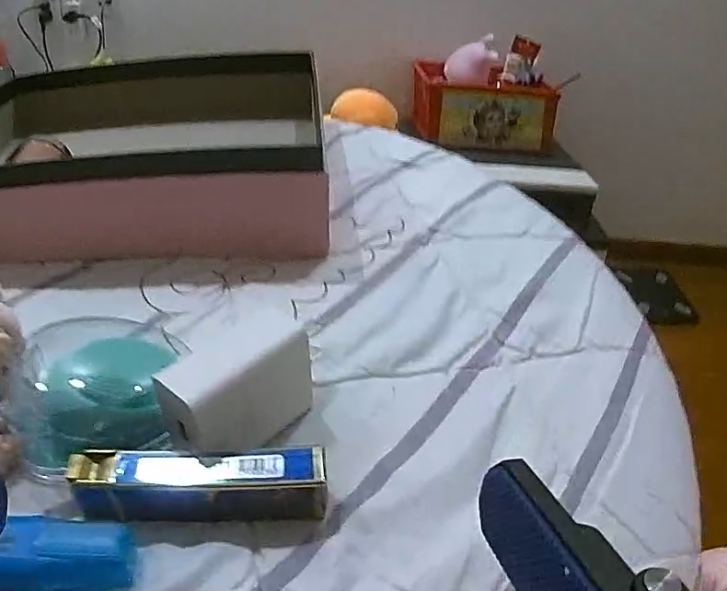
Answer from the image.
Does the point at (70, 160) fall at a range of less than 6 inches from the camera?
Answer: No.
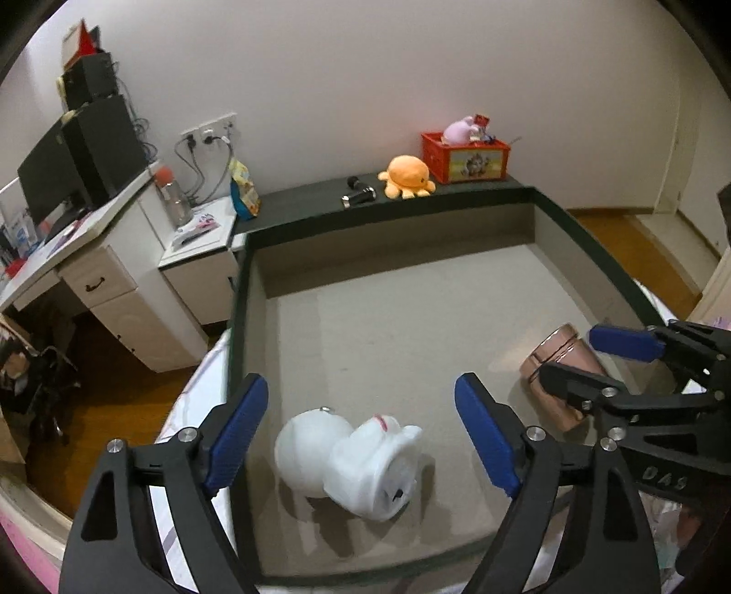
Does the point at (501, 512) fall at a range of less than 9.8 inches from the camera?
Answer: Yes.
